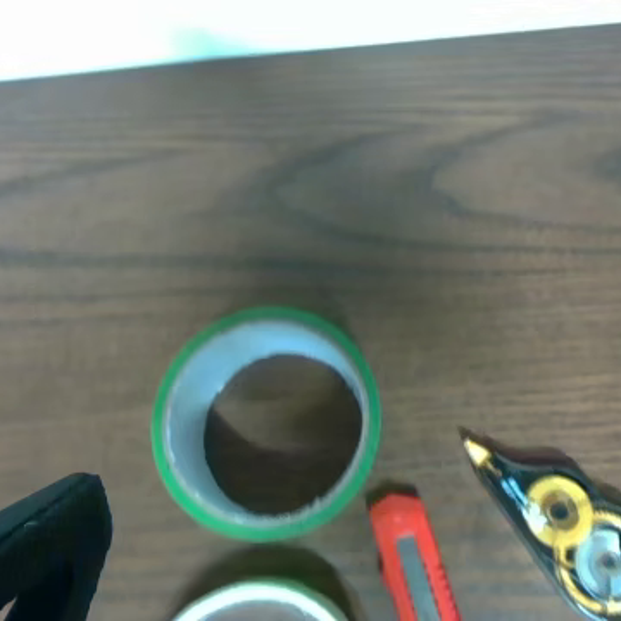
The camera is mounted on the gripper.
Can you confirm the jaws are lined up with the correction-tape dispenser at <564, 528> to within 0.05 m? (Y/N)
N.

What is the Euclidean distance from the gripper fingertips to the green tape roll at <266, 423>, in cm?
14.8

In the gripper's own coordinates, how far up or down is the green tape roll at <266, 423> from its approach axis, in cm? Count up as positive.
-7.6

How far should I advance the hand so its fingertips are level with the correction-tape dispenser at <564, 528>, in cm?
8.5

